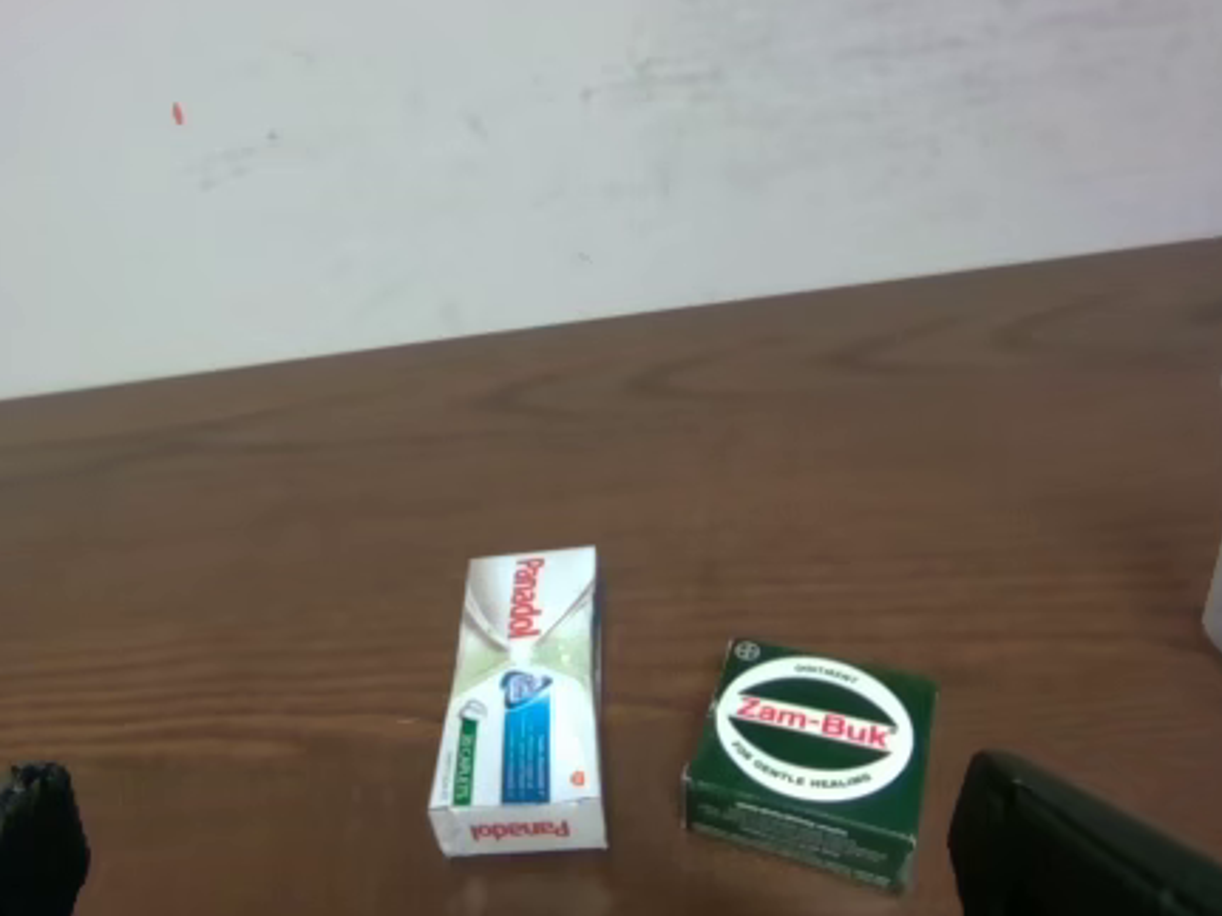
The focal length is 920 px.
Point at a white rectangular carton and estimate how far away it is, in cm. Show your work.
Pixel: (517, 786)
Opposite edges: (448, 704), (595, 699)
Size in the image = sqrt((595 - 448)^2 + (704 - 699)^2) = 147 px
Physical size ≈ 4.7 cm
Distance = focal length * physical size / size in the image = 920 * 4.7 / 147 = 29.4 cm
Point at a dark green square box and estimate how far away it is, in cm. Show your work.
Pixel: (806, 769)
Opposite edges: (701, 737), (922, 787)
Size in the image = sqrt((922 - 701)^2 + (787 - 737)^2) = 227 px
Physical size ≈ 6.1 cm
Distance = focal length * physical size / size in the image = 920 * 6.1 / 227 = 24.7 cm
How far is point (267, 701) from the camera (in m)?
0.351
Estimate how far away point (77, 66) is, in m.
0.534
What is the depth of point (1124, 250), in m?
0.578
